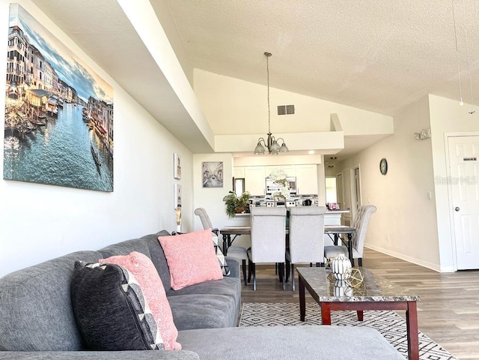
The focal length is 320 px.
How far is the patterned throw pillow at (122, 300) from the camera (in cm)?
102.3
